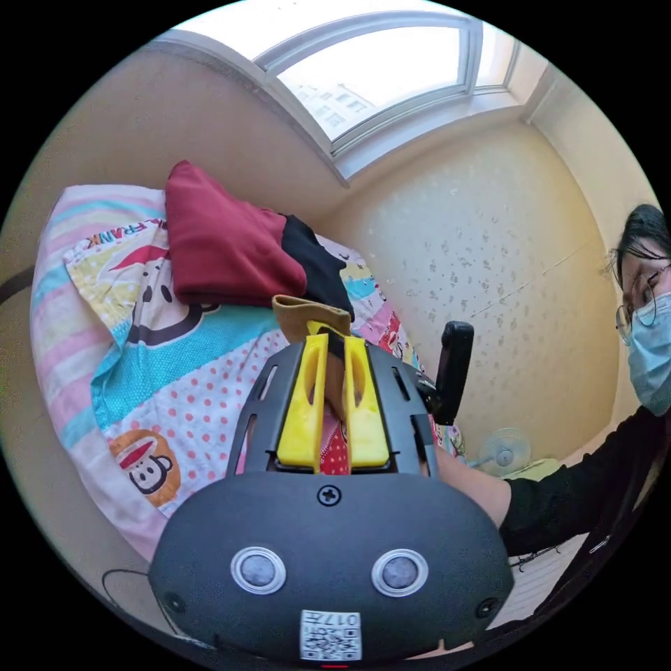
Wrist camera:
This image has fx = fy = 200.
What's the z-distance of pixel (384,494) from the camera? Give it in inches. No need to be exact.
2 in
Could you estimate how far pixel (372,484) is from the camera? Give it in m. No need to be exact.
0.05 m
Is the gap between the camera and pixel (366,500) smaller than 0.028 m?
no
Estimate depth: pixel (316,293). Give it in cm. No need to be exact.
44 cm
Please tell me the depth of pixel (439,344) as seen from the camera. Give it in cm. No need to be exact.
147 cm
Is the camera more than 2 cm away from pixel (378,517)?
yes
